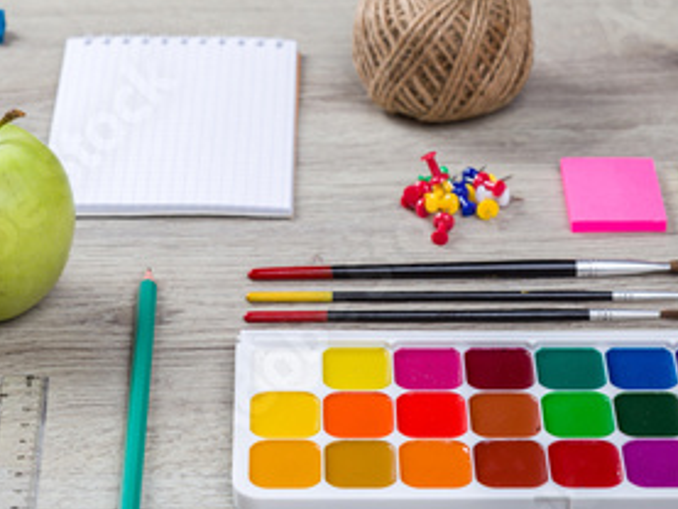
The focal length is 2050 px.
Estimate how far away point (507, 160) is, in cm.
90.0
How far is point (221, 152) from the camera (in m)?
0.89
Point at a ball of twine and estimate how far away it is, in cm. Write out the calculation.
Pixel: (444, 35)
Edge pixels: (353, 55), (529, 18)
Size in pixels = √((529 - 353)² + (55 - 18)²) = 180 px
Actual size ≈ 7.7 cm
Distance from the camera = focal length × actual size / size in pixels = 2050 × 7.7 / 180 = 87.7 cm
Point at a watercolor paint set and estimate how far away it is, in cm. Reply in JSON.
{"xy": [542, 424], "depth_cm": 76.6}
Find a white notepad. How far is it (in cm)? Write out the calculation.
Pixel: (177, 126)
Edge pixels: (55, 121), (294, 128)
Size in pixels = √((294 - 55)² + (128 - 121)²) = 239 px
Actual size ≈ 10.6 cm
Distance from the camera = focal length × actual size / size in pixels = 2050 × 10.6 / 239 = 90.9 cm
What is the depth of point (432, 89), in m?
0.89
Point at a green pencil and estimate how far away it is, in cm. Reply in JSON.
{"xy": [135, 429], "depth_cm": 76.2}
